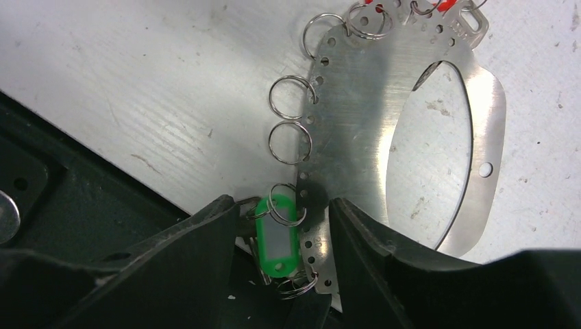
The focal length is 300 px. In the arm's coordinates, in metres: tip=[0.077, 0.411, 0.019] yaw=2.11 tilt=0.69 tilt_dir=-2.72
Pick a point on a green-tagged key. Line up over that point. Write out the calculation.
Green-tagged key: pixel (277, 236)
Spot straight below the gripper: (280, 194)
Gap right in the picture ≈ -0.003 m
Gap up in the picture ≈ -0.024 m
Picture right, in the arm's axes = (cos(yaw), sin(yaw)) = (cos(2.11), sin(2.11)) = (-0.513, 0.858)
Picture up, in the arm's axes = (-sin(yaw), cos(yaw)) = (-0.858, -0.513)
Move = gap right × picture right + gap up × picture up = -0.003 × (-0.513, 0.858) + (-0.024) × (-0.858, -0.513) = (0.022, 0.010) m
Goal = tip + move = (0.077, 0.411) + (0.022, 0.010) = (0.099, 0.421) m
Length of the move = √(0.022² + 0.010²) = 0.024 m
Already lined up (within 0.02 m)? 0.024 ≥ 0.02, so no
